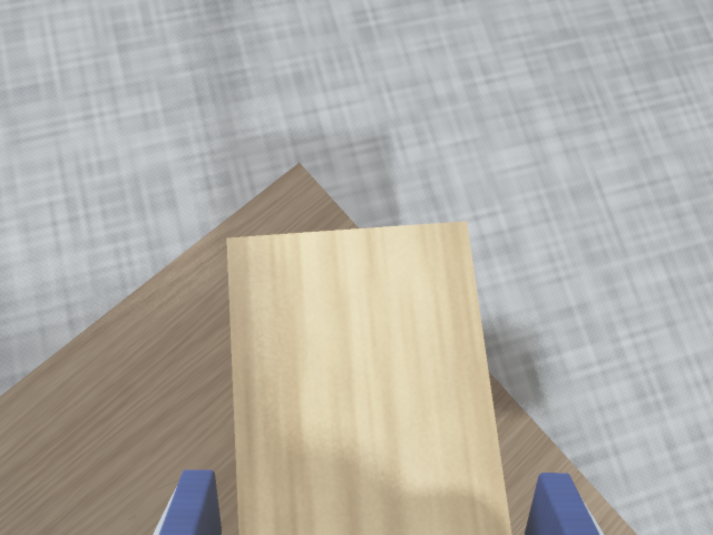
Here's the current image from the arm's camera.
As seen in the photo, which lies farther from the camera: the spot at (552, 89) or the spot at (401, 314)?
Answer: spot at (552, 89)
What's the depth to the block at (362, 385) in millimeters? Just the number.
Answer: 118
Would the spot at (608, 47) be more than 400 mm from the camera in this shot? Reply YES or NO.
Answer: NO
Compute the depth of the spot at (251, 299) in camera coordinates. In millimeters, please. Just the number.
Answer: 120
What's the distance from my viewpoint to the spot at (608, 358) in millimeters? Just the number.
Answer: 210
What depth would a depth sensor at the camera report for the spot at (242, 117) in millimeters? Just the number.
Answer: 221
What's the spatial distance between the spot at (242, 117) and the block at (362, 385) in millimeters? Just the number.
Answer: 149
